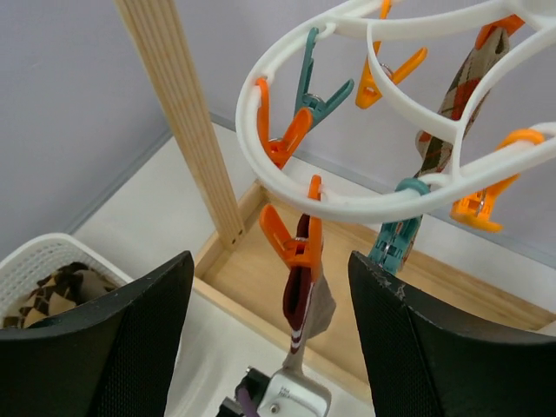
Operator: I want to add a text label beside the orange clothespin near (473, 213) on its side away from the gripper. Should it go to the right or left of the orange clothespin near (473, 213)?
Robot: Right.
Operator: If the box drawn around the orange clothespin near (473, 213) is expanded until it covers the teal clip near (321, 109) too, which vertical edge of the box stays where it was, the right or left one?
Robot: Right.
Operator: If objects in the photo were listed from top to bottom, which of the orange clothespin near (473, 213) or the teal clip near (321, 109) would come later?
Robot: The orange clothespin.
